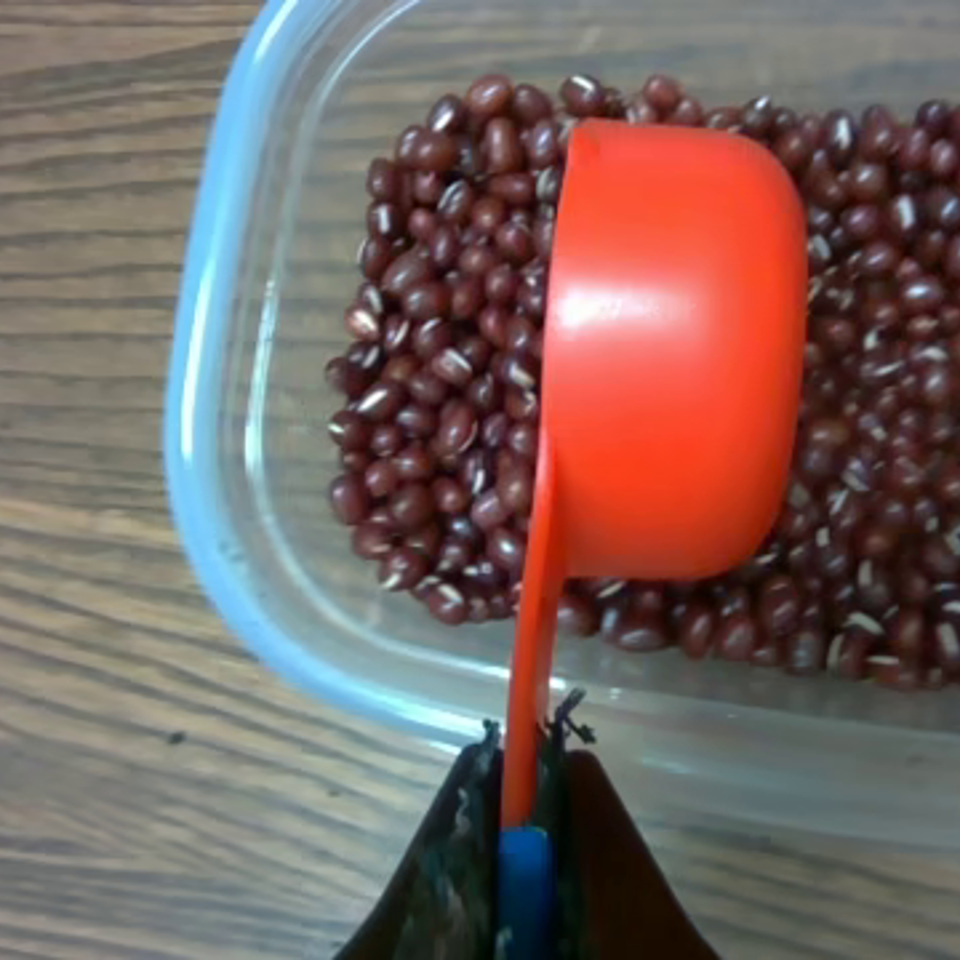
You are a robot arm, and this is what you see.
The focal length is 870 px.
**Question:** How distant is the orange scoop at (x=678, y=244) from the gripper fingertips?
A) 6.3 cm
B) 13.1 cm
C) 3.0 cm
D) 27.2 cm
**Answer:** A

